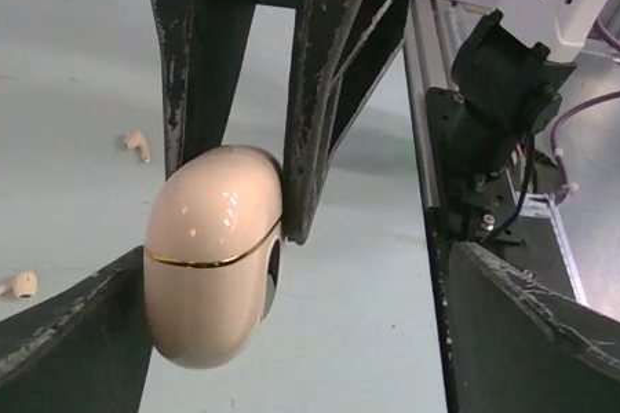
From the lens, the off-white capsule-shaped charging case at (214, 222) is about 4.4 inches away.
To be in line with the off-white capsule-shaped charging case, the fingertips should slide 0.7 inches left.
